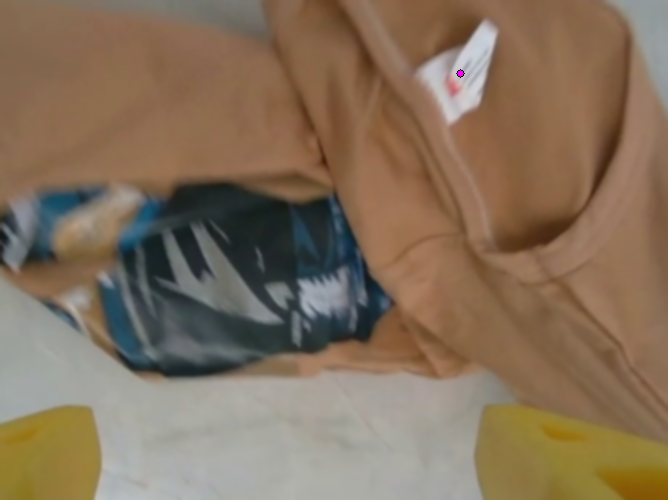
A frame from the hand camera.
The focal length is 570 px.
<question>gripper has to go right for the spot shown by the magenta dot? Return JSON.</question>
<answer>{"estimate": true}</answer>
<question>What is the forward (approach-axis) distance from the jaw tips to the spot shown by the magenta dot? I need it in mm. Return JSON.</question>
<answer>{"estimate_mm": 156}</answer>
